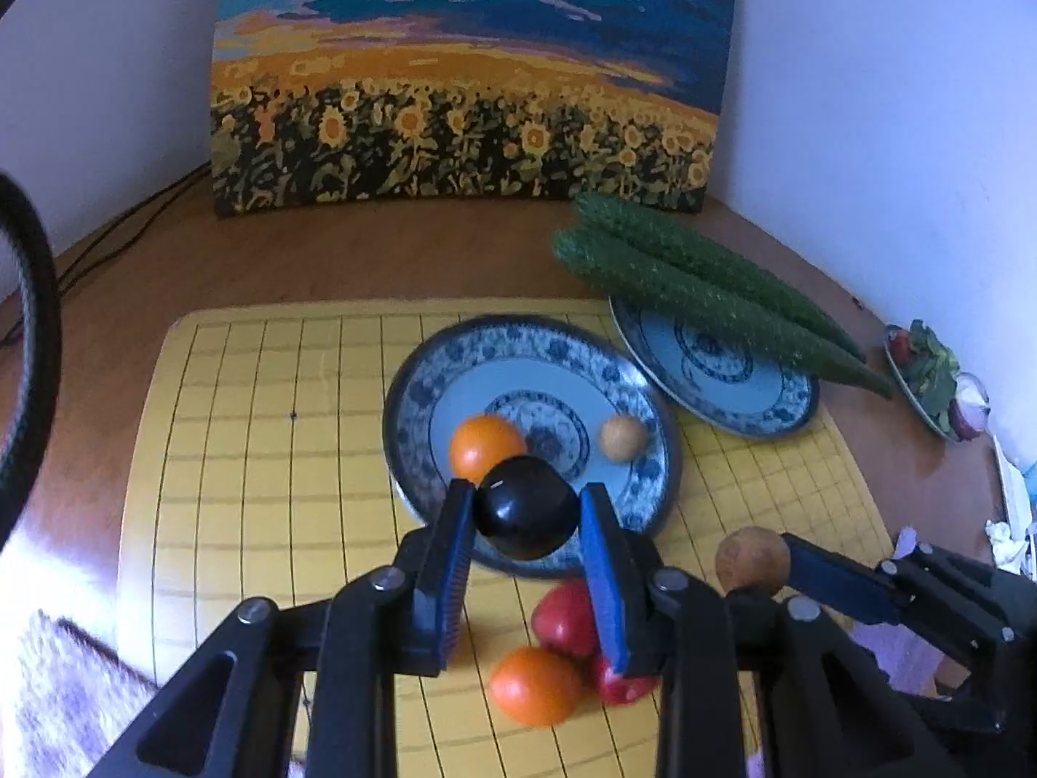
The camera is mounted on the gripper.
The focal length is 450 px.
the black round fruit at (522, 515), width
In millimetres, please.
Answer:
About 28 mm.
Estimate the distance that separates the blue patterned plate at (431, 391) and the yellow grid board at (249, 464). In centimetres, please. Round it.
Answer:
My estimate is 10 cm.
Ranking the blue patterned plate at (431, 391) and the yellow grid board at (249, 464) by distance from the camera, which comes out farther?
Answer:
The blue patterned plate, by depth.
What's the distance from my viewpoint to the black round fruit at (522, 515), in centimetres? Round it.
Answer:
Close to 11 cm.
